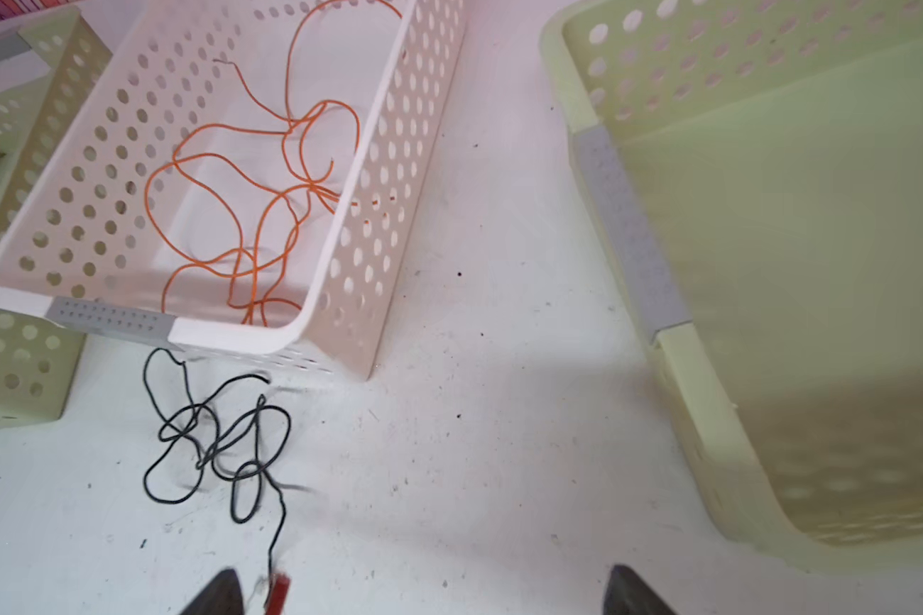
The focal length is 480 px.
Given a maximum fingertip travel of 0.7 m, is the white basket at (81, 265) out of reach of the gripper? Nope
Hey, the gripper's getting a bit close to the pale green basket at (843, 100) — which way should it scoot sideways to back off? Left
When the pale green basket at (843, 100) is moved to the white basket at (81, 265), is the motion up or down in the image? Down
